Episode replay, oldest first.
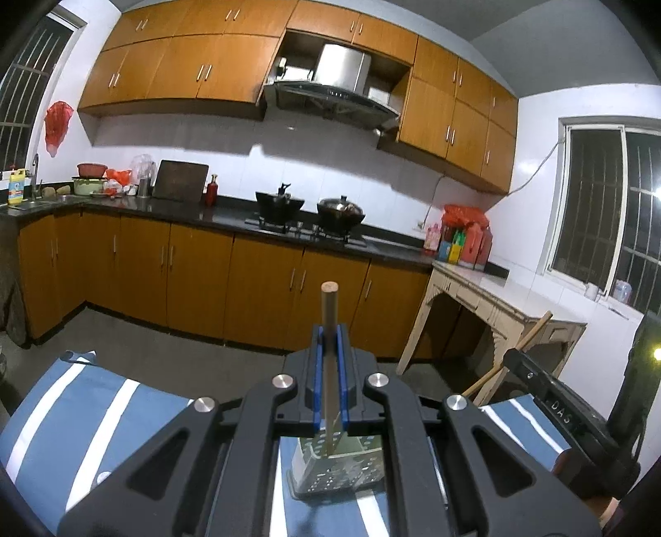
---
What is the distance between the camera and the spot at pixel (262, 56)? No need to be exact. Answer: about 1.15 meters
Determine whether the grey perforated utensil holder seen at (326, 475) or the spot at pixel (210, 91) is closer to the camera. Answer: the grey perforated utensil holder seen at (326, 475)
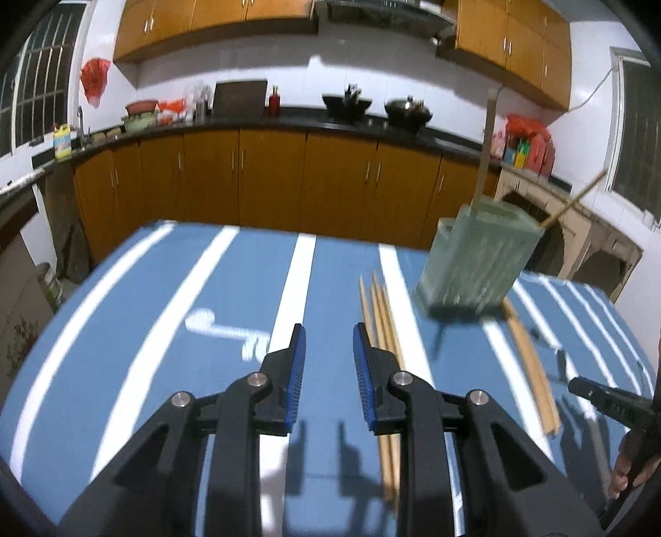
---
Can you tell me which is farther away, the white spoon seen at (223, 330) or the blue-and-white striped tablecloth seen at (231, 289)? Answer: the blue-and-white striped tablecloth
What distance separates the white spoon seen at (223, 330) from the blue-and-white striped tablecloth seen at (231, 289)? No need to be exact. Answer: about 0.07 meters
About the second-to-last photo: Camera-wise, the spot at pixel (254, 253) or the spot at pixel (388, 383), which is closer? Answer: the spot at pixel (388, 383)
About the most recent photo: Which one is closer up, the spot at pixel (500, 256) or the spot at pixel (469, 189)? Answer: the spot at pixel (500, 256)
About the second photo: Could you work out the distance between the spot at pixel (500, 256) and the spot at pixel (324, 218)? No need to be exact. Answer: about 1.33 meters
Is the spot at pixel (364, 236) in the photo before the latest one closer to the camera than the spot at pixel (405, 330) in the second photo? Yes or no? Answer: no
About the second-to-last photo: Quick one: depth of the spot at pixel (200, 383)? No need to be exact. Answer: about 1.10 meters
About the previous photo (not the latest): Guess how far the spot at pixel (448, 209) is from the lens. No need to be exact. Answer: about 2.00 meters
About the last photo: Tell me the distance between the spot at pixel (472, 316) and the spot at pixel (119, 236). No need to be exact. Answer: about 1.83 meters
